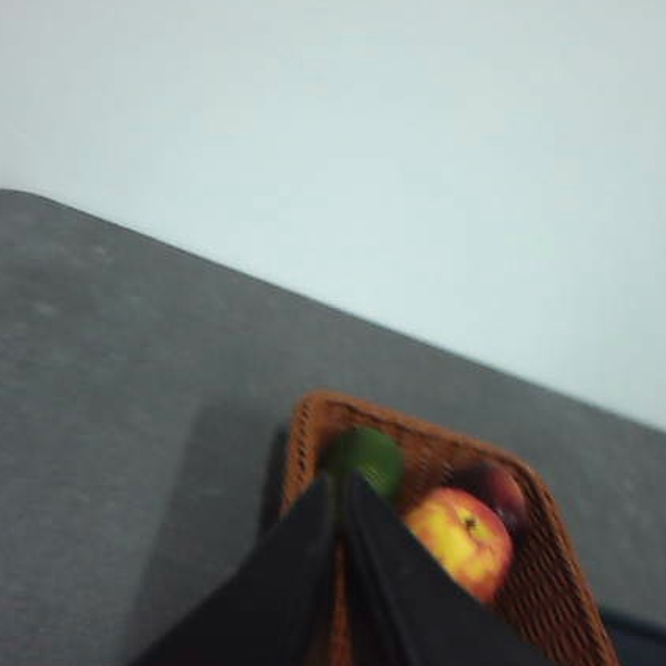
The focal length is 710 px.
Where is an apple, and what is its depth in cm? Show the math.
Position in the image: (462, 539)
Endpoints: (425, 497), (505, 577)
Apparent size = √((505 − 425)² + (577 − 497)²) = 113 px
Actual size ≈ 6.2 cm
Distance from the camera = focal length × actual size ÷ apparent size = 710 × 6.2 ÷ 113 = 39.0 cm
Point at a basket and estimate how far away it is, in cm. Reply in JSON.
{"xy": [541, 589], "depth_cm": 44.6}
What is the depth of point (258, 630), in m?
0.077
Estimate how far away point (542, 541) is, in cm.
47.0
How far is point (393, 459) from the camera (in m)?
0.462
